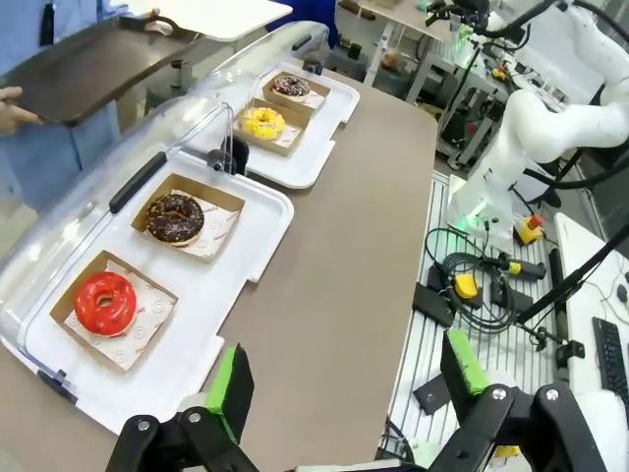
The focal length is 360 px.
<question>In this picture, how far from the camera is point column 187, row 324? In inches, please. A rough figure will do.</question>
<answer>I'd estimate 18 in.</answer>
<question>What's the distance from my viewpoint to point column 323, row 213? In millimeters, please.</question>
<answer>Looks like 648 mm.</answer>
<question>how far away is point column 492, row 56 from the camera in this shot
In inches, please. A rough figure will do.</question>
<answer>I'd estimate 93 in.</answer>
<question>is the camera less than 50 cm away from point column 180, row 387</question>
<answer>yes</answer>
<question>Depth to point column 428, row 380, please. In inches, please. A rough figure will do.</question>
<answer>It's 26 in away.</answer>
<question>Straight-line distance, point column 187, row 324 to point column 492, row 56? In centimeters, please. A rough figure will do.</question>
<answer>My estimate is 297 cm.</answer>
